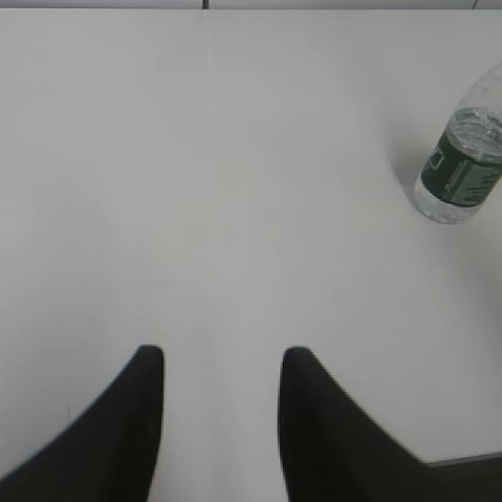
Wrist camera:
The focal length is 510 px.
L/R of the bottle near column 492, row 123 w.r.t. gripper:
right
